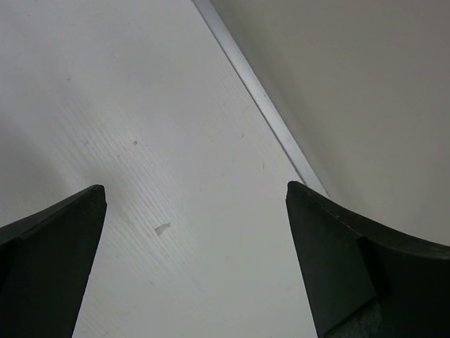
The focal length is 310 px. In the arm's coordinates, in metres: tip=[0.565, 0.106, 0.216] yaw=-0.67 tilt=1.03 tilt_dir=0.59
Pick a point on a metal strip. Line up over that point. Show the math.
Metal strip: pixel (200, 0)
Going straight down, the gripper lands at: (119, 184)
Offset right in the image ≈ 0.093 m
Offset up in the image ≈ 0.215 m
Image right, in the arm's axes = (cos(yaw), sin(yaw)) = (cos(-0.67), sin(-0.67)) = (0.784, -0.621)
Image up, in the arm's axes = (-sin(yaw), cos(yaw)) = (0.621, 0.784)
Move = offset right * image right + offset up * image up = 0.093 * (0.784, -0.621) + 0.215 * (0.621, 0.784) = (0.206, 0.111) m
New position = tip + move = (0.565, 0.106) + (0.206, 0.111) = (0.771, 0.217) m
Length of the move = sqrt(0.206^2 + 0.111^2) = 0.234 m
Lined up to begin with (within 0.02 m)? 0.234 >= 0.02, so no
